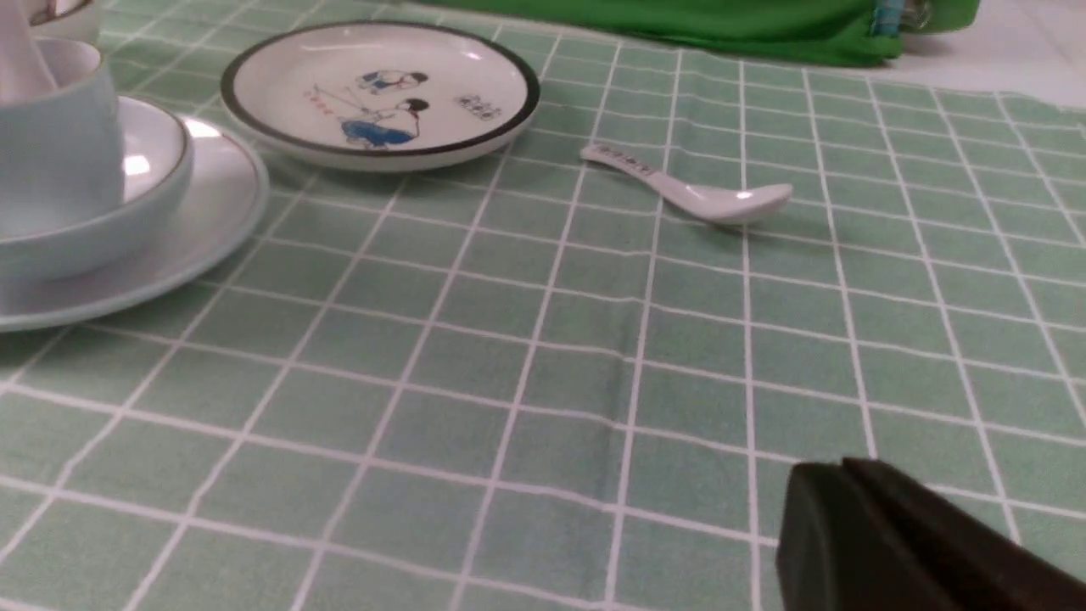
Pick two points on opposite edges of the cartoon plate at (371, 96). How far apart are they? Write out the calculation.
Physical size ≈ 18.5 cm
Edges: (220, 89), (537, 103)
Size in the image = √((537 − 220)² + (103 − 89)²) = 317 px
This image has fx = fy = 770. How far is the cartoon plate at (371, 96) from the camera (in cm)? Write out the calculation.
Distance = focal length × physical size ÷ size in the image = 770 × 18.5 ÷ 317 = 44.9 cm
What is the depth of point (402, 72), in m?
0.523
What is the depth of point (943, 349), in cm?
36.6
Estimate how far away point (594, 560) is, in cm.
26.4
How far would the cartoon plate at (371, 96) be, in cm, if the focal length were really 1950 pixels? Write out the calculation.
Distance = focal length × physical size ÷ size in the image = 1950 × 18.5 ÷ 317 = 113.8 cm
